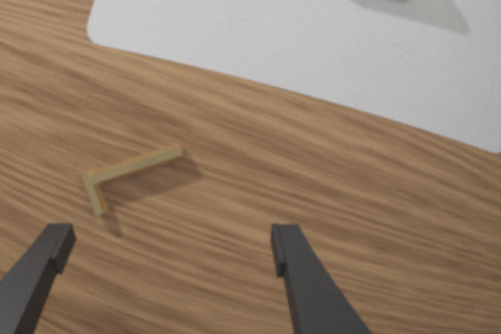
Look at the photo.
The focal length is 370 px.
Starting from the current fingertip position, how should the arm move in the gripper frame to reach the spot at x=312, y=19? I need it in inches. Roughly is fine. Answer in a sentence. My fingers reach the spot at x=312, y=19 once I move 3 in right, 2 in up and 5 in forward.
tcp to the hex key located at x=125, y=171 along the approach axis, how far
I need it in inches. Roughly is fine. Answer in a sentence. To be level with the hex key located at x=125, y=171, the gripper must still advance 3 in.
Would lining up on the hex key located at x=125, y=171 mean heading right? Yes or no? No
